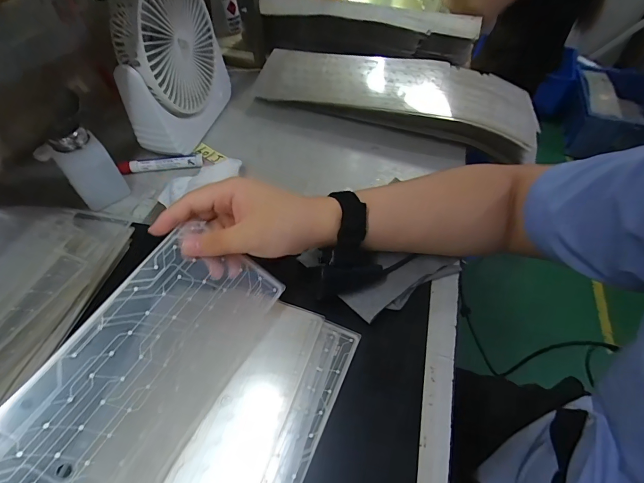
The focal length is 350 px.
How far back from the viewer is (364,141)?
531 mm

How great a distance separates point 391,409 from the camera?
0.978ft

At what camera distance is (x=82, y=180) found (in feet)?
1.362

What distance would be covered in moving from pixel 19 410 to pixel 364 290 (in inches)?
11.24

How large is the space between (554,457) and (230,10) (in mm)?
941

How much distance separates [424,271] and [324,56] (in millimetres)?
425

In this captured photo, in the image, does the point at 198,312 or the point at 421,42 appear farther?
the point at 421,42

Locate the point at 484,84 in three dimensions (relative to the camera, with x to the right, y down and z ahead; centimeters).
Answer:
(25.5, -24.6, 54.8)

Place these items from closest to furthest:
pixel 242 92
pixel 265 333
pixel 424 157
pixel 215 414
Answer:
pixel 215 414
pixel 265 333
pixel 424 157
pixel 242 92

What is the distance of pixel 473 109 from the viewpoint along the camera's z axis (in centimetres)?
50.4

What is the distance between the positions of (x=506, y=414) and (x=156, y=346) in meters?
0.502

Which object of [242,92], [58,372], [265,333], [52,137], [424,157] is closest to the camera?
[58,372]

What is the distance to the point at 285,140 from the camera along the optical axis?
0.545 m

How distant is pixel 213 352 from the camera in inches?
11.83

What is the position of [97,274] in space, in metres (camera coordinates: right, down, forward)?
(-0.238, 0.035, 0.370)

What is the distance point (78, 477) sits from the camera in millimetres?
233

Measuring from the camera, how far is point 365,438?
28.5 cm

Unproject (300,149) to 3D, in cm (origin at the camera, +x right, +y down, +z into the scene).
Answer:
(-3.4, -14.1, 53.6)

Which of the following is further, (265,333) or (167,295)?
(265,333)

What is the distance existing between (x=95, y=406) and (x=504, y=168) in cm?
42.9

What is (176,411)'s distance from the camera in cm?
27.7

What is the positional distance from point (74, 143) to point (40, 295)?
0.586 feet

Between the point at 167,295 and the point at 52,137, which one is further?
the point at 52,137
